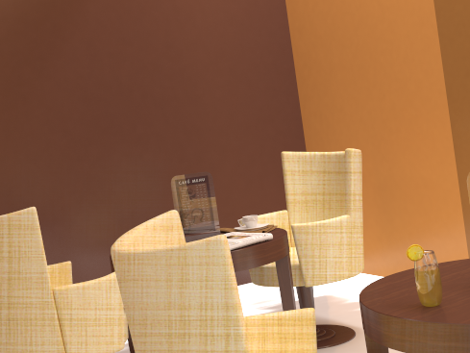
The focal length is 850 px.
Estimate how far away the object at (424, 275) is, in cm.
231.9
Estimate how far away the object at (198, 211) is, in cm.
421.0
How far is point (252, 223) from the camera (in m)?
4.278
